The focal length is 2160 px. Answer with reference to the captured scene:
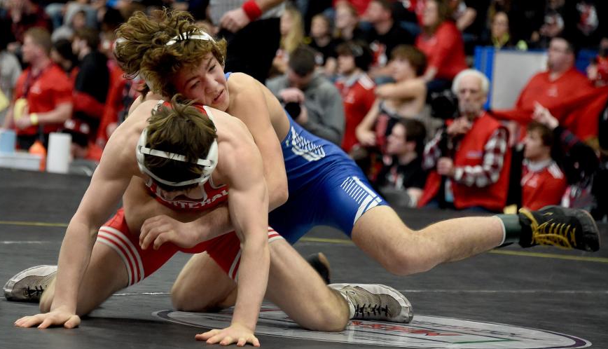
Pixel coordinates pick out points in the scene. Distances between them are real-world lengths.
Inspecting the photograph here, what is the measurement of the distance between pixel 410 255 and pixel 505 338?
71 centimetres

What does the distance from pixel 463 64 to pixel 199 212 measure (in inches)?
480

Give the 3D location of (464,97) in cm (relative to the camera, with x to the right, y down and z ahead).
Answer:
(108, -52, 1455)

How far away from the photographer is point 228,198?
604 centimetres

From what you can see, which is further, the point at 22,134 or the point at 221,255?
the point at 22,134

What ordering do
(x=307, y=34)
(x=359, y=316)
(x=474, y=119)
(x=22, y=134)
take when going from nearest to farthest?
(x=359, y=316) → (x=474, y=119) → (x=22, y=134) → (x=307, y=34)

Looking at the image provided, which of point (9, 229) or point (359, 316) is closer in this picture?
point (359, 316)

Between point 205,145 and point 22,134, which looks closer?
point 205,145

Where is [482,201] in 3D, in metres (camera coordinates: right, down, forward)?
(1.20, 0.18, 14.61)

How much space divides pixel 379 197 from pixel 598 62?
26.2 ft

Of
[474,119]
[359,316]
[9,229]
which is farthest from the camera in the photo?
[474,119]

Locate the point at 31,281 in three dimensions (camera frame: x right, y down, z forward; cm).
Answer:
(-87, 34, 692)

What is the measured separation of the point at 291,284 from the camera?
6.30 meters

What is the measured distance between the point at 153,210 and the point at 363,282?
2.59 m

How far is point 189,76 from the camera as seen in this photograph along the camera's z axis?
6373 millimetres

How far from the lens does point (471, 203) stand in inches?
579

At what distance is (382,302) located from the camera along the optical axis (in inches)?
279

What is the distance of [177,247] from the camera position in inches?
245

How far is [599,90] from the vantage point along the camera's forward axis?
14.9 meters

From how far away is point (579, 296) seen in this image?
342 inches

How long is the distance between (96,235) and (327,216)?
165cm

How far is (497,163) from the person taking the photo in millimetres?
14237

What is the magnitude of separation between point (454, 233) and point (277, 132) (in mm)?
700
